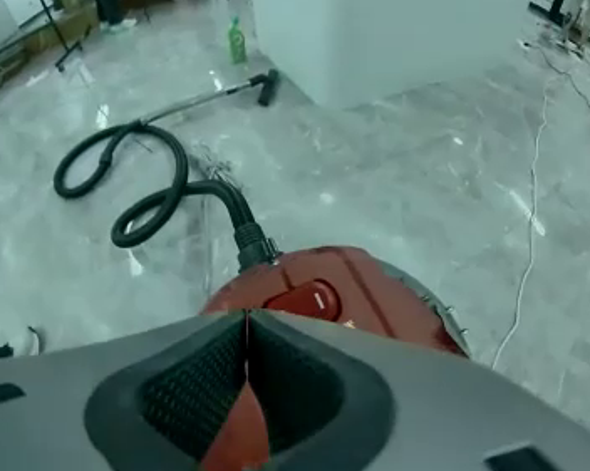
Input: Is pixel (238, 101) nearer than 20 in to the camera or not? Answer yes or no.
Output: no
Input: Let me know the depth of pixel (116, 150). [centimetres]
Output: 84.1 cm
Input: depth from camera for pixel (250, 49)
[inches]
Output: 49.3 in
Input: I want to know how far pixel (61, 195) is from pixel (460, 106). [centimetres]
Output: 173.6 cm
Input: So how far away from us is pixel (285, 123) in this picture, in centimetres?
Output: 91.7 cm
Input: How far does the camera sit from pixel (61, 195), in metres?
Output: 0.708 m
